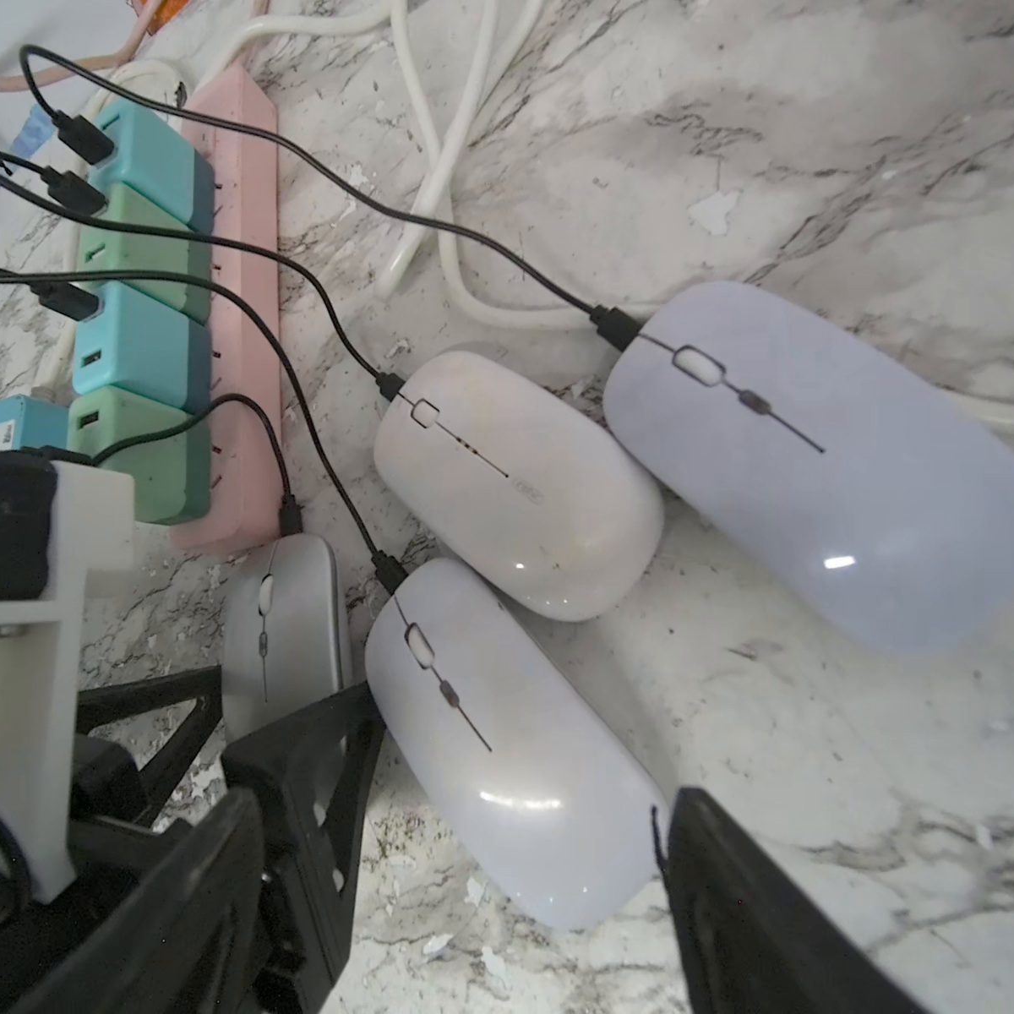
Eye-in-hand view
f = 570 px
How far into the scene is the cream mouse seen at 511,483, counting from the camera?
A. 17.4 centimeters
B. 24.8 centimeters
A
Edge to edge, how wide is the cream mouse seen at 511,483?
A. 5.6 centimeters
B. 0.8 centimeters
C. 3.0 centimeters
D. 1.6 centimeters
A
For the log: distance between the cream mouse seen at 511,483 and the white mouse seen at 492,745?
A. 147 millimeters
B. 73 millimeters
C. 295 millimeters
B
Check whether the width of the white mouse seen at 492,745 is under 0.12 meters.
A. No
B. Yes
B
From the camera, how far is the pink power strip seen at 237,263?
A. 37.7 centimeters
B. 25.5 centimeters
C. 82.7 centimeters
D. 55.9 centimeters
B
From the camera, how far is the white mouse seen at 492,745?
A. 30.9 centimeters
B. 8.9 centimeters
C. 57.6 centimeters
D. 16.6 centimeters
D
